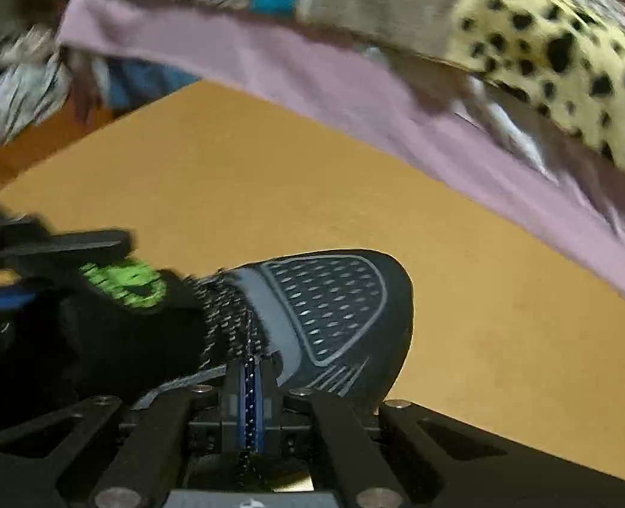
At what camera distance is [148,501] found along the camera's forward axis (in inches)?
2.03

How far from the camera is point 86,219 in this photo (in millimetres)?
346

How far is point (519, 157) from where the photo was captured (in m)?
0.451

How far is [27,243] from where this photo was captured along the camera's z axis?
0.119 meters

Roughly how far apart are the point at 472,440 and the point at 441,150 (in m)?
0.446

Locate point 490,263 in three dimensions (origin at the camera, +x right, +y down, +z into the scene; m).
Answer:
(0.155, 0.007, 0.365)

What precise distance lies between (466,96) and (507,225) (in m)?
0.152

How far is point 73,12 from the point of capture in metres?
0.588

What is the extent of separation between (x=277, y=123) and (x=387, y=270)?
0.274 metres

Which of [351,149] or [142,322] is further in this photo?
[351,149]

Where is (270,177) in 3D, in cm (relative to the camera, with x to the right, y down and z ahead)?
(-3.8, -7.1, 40.9)

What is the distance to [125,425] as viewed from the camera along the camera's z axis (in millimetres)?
84

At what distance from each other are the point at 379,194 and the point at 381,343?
0.201m

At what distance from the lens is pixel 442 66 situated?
1.460 feet

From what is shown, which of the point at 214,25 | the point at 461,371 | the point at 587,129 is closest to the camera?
the point at 461,371

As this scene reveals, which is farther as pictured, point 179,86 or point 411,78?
point 179,86

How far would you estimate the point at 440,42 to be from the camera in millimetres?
420

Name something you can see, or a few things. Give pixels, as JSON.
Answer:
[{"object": "lace", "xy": [247, 340]}]
